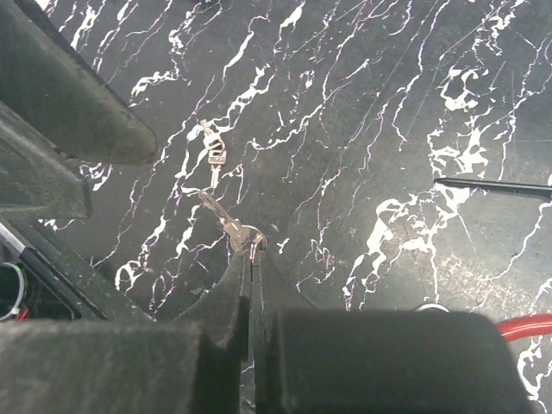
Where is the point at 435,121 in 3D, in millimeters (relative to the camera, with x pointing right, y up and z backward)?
(138, 75, -331)

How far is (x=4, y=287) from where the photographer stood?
381 mm

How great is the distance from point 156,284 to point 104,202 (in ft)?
0.393

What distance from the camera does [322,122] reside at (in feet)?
1.186

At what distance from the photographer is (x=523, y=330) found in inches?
10.82

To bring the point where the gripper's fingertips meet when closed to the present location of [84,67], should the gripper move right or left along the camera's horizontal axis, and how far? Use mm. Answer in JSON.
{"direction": "left", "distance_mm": 57}

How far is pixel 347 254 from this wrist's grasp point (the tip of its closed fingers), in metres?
0.193

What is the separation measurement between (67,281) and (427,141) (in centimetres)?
39.9

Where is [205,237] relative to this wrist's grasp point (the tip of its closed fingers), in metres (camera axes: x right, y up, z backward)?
(-0.055, -0.011, -0.219)

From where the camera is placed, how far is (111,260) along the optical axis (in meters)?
0.395

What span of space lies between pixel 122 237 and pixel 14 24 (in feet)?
0.971

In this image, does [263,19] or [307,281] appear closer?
[307,281]

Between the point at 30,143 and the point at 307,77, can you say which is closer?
the point at 30,143

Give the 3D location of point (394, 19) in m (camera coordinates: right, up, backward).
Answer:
(0.114, 0.181, -0.367)

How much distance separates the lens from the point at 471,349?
0.033 meters

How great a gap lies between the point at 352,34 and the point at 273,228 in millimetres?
208

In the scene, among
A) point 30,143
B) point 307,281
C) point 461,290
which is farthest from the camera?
point 307,281

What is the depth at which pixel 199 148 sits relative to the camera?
39.5cm

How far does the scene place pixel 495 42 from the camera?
33.3cm

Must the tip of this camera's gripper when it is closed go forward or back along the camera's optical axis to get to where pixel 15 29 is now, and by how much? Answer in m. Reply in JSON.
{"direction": "back", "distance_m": 0.020}

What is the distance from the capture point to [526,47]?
324 mm

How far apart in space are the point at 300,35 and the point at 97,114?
0.307 meters

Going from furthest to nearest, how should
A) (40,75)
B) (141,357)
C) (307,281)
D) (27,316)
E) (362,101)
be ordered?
(27,316) → (362,101) → (307,281) → (40,75) → (141,357)

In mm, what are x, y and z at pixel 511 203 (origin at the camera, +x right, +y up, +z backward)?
(184, 3, -299)

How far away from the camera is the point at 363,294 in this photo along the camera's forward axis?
1.029 ft

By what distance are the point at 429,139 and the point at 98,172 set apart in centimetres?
35.6

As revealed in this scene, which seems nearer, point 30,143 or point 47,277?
point 30,143
